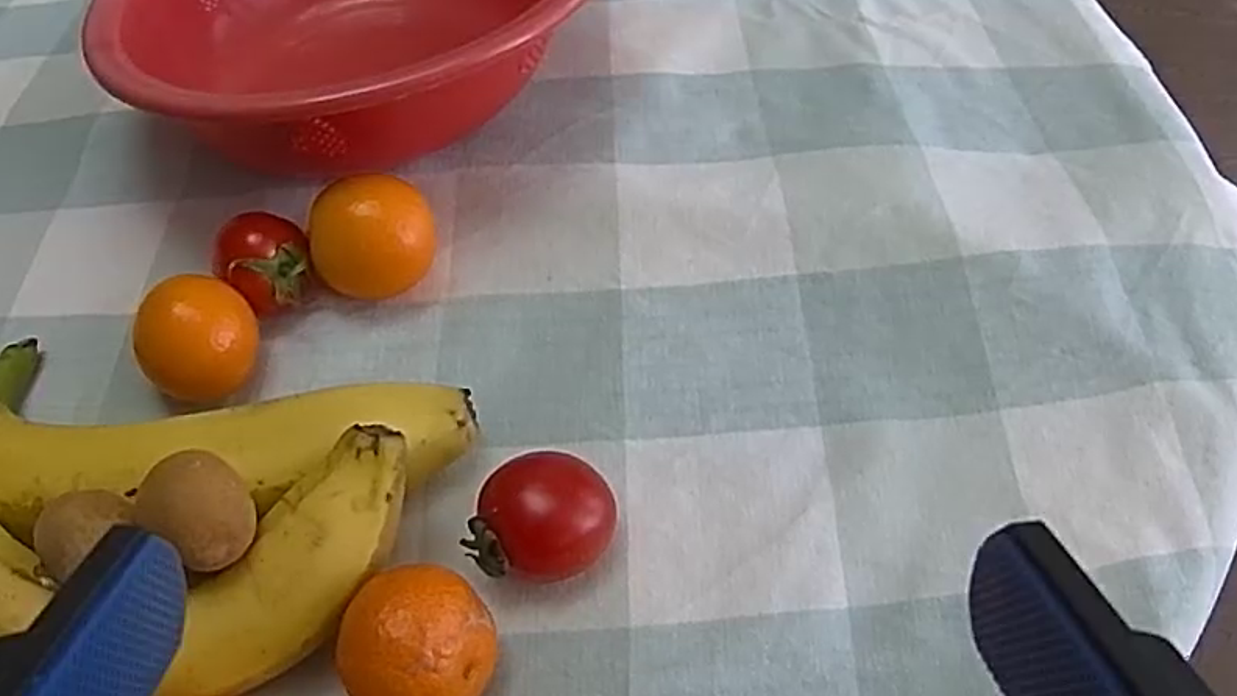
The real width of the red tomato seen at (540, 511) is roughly 3 centimetres.
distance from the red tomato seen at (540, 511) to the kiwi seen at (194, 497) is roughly 8 centimetres
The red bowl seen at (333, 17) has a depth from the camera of 40 centimetres.
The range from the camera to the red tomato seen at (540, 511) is 21 centimetres.
